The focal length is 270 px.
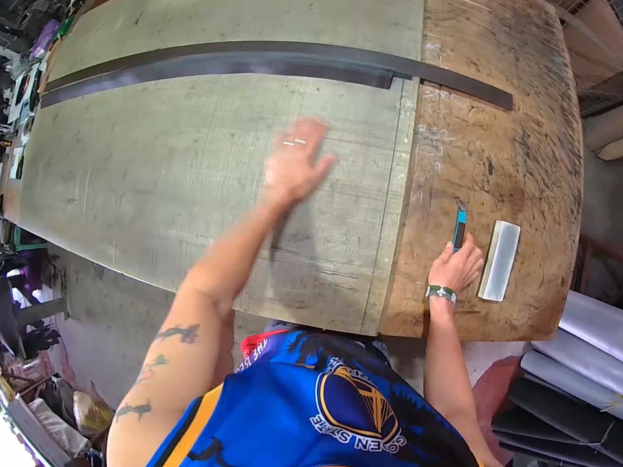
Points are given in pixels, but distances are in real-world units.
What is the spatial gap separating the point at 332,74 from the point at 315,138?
15.9 cm

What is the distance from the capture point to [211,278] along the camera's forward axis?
342mm

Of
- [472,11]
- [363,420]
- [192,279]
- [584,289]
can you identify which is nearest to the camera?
[363,420]

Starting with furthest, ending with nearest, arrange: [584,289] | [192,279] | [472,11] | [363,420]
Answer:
[584,289] > [472,11] > [192,279] > [363,420]

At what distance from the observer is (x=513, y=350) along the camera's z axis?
4.358 ft

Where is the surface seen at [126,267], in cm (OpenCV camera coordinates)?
(-49.2, 8.8, 59.7)

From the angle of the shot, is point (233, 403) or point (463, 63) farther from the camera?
point (463, 63)

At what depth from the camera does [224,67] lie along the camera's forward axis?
0.550 m

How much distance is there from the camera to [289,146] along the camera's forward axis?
51.3 centimetres

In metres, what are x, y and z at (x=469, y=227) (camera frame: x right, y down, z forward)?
(0.349, -0.014, 0.531)

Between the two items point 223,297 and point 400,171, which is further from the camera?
point 400,171

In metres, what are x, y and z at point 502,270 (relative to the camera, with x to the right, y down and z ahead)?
(0.421, 0.084, 0.494)

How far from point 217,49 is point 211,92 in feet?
0.449

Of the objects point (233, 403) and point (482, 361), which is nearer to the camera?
point (233, 403)

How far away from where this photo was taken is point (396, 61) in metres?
0.499

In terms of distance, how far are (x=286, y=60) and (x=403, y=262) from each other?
1.694 feet

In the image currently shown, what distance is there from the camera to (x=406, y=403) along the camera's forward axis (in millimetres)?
268

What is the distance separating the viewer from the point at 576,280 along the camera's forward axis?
4.034ft

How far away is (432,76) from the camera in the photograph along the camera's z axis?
51.2 centimetres

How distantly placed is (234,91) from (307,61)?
6.98 inches

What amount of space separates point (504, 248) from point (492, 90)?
39.8cm

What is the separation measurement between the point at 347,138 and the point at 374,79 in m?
0.148

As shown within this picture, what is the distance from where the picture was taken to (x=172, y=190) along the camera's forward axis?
1.879 ft
